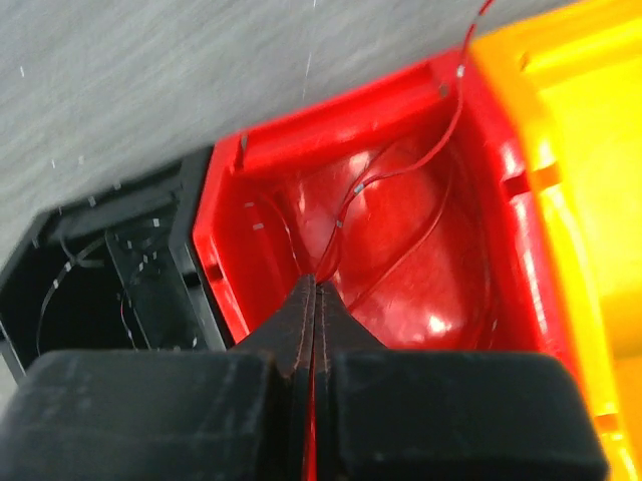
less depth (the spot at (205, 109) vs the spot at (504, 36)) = spot at (504, 36)
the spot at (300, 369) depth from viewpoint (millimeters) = 66
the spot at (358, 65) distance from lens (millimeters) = 198
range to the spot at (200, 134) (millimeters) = 224
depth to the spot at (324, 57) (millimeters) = 201
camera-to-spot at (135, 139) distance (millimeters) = 233
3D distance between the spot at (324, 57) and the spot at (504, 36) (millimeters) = 88
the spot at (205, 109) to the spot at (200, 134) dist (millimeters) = 14
